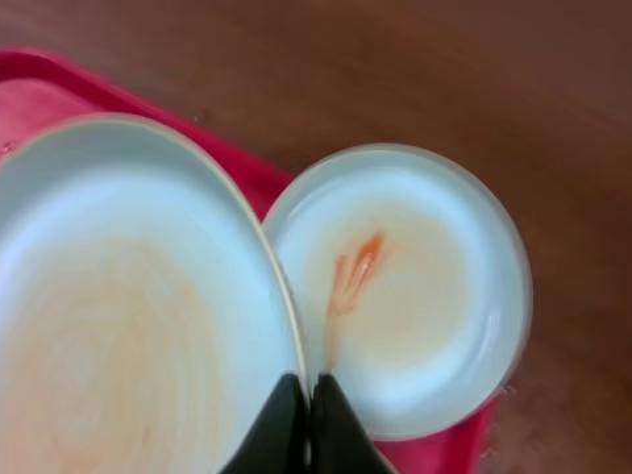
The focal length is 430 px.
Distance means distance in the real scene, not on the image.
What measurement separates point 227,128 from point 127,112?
6.8 cm

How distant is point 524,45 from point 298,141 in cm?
26.5

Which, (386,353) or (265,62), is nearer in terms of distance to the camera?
(386,353)

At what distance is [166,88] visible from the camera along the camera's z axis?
0.308 metres

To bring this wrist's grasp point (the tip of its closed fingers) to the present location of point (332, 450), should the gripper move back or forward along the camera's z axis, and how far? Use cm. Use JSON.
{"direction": "back", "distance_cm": 3.4}

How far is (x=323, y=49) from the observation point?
1.170ft

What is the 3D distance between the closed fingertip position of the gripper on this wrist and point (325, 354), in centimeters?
18.4

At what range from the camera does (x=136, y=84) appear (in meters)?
0.303

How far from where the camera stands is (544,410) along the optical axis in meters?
0.317

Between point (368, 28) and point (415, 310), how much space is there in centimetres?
24.9

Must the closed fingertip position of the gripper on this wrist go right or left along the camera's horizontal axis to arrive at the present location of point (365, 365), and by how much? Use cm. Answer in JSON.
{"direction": "right", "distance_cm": 3.4}

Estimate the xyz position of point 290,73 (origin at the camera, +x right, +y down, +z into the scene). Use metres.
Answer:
(-0.021, -0.131, 0.341)

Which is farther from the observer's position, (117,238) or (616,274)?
(616,274)

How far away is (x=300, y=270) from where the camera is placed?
0.918 feet

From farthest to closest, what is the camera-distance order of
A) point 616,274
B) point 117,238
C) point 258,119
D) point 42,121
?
point 616,274, point 258,119, point 42,121, point 117,238

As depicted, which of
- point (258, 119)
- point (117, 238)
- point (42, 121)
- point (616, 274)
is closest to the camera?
point (117, 238)

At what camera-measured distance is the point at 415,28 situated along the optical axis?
390 millimetres

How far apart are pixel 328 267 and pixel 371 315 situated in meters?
0.044

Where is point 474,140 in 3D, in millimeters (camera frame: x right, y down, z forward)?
(137, -84, 373)

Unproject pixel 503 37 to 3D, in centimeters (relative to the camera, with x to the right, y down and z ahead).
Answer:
(18.2, -19.4, 41.4)

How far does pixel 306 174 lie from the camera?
278 mm

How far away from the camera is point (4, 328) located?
141mm

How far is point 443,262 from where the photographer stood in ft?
1.002

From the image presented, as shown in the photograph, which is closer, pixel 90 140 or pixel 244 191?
pixel 90 140

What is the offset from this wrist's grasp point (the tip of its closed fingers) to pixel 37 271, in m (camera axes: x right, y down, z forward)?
(-0.090, -0.023, 0.044)

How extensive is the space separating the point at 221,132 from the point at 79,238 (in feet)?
0.638

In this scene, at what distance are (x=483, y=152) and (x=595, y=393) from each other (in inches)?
8.30
